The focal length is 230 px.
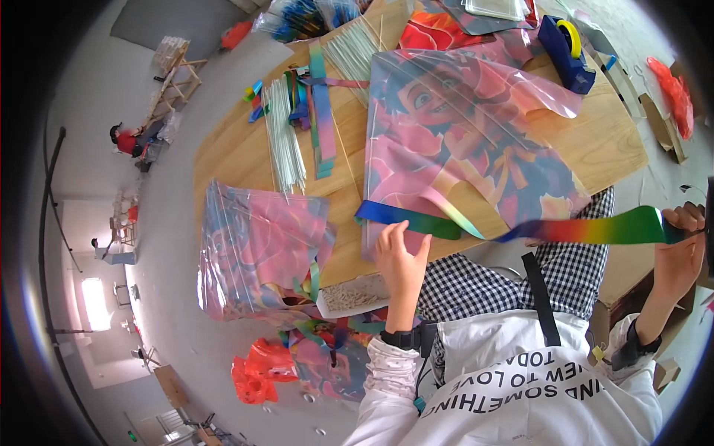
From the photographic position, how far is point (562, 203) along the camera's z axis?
34.5cm

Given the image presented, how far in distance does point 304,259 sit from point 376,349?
10.47 inches

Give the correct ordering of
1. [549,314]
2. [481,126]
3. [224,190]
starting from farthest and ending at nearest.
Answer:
[224,190]
[481,126]
[549,314]

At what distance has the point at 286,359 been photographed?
44.43 inches

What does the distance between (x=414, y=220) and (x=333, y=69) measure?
477 millimetres

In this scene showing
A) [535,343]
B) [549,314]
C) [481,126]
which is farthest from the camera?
[481,126]

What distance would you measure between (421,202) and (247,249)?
0.495 m

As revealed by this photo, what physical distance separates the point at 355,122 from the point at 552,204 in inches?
18.49

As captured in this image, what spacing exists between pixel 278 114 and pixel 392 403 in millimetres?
752

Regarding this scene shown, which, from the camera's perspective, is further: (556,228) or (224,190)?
(224,190)

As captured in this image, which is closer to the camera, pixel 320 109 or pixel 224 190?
pixel 320 109

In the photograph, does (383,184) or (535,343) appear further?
(383,184)

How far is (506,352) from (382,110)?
53.9 centimetres

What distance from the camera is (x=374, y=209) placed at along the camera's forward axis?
1.536 ft

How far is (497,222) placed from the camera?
395 millimetres

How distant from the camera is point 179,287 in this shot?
4.708 ft

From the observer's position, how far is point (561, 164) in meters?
0.344

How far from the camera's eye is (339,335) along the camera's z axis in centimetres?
72.4

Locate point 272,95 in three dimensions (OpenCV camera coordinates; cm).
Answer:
(-32.7, -42.5, 58.6)

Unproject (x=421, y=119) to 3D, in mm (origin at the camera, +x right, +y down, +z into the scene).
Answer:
(99, -234, 445)

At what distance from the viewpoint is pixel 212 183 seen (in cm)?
67.0

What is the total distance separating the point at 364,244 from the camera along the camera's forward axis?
0.473m

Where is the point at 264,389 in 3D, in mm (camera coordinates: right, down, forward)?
(-789, 1150, 1191)
